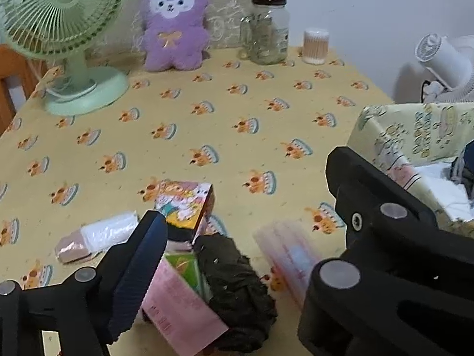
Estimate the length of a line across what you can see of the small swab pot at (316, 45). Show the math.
Real size ~ 7.9 cm
Opposite edges: (313, 64), (317, 28)
Apparent size = sqrt((317 - 313)**2 + (64 - 28)**2) = 36 px
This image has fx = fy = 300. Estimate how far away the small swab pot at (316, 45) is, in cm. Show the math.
Depth = focal length * real size / apparent size = 300 * 7.9 / 36 = 65.8 cm
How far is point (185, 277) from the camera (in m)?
0.21
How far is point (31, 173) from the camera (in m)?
0.32
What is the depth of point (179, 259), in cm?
21.9
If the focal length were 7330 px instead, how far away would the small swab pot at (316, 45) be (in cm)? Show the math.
Depth = focal length * real size / apparent size = 7330 * 7.9 / 36 = 1608.5 cm
